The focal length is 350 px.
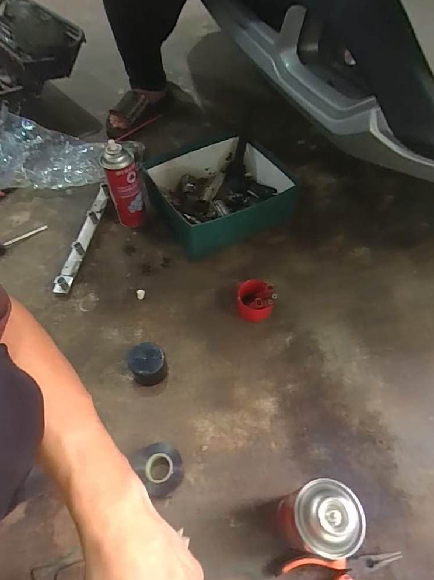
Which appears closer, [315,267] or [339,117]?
[339,117]

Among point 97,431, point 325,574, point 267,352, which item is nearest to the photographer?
point 97,431

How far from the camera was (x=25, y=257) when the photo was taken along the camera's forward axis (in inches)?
30.55

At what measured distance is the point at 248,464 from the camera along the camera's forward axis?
20.65 inches

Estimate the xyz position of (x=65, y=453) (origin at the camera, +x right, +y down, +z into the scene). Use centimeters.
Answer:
(-12.6, 13.6, 29.1)

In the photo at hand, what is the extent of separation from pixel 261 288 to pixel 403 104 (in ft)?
1.12

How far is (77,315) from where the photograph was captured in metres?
0.68

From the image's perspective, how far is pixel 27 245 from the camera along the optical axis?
79.9 centimetres

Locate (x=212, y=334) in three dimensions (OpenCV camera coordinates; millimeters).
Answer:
(-9, 83, 649)

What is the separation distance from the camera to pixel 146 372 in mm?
559

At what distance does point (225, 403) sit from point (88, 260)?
1.402ft

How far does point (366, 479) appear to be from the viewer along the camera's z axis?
0.51 meters

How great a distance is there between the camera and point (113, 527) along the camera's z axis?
271mm

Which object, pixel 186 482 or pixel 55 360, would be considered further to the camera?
pixel 186 482

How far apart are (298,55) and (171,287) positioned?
0.47m

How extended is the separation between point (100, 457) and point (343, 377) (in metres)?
0.43

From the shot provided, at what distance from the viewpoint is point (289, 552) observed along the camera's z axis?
46.0cm

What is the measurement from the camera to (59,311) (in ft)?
2.24

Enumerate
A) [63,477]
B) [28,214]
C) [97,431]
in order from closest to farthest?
[63,477], [97,431], [28,214]

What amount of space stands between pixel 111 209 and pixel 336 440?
649mm

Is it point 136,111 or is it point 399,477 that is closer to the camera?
point 399,477

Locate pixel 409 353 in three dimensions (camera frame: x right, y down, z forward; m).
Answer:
(0.339, 0.111, 0.617)

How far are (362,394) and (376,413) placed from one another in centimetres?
3.4
